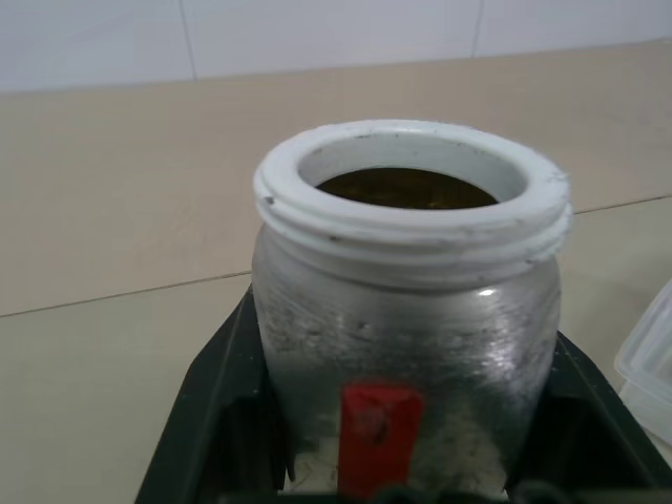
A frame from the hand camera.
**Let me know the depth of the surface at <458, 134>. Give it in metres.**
0.066 metres

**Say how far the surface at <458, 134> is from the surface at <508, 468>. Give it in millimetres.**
53 millimetres

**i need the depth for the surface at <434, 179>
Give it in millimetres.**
68 millimetres

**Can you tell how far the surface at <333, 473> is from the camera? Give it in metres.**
0.064 metres

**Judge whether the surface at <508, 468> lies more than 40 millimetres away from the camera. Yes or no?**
yes

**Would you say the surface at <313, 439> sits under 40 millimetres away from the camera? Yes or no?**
no

